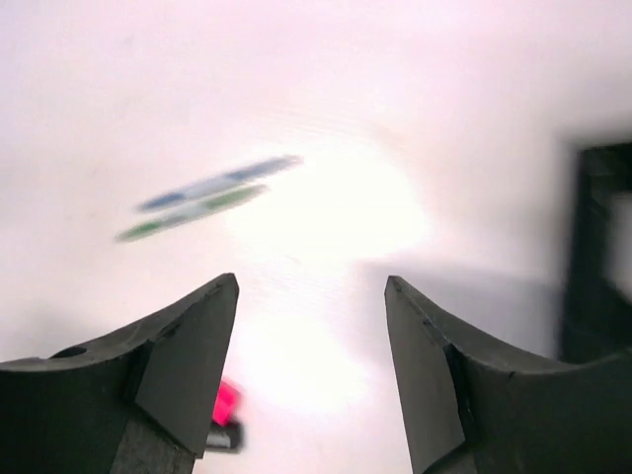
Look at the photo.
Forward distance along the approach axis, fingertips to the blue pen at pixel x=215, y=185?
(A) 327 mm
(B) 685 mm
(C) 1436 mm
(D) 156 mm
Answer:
D
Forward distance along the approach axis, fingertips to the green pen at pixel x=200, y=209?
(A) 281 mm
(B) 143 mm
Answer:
B
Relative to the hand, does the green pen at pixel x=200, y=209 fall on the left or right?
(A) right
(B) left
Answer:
B
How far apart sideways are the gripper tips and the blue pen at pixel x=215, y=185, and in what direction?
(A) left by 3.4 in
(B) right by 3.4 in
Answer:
A
